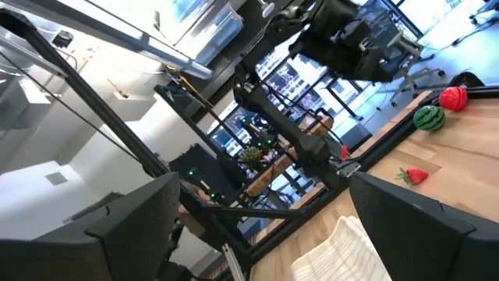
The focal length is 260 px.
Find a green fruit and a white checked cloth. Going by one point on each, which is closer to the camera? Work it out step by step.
Green fruit: at (429, 118), depth ≈ 57.8 cm
White checked cloth: at (344, 260), depth ≈ 45.1 cm
Depths: 45.1 < 57.8
Answer: white checked cloth
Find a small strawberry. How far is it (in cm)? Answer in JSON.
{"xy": [415, 175], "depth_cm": 49.0}
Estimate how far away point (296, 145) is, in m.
0.714
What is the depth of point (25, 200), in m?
3.303
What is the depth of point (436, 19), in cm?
367.3
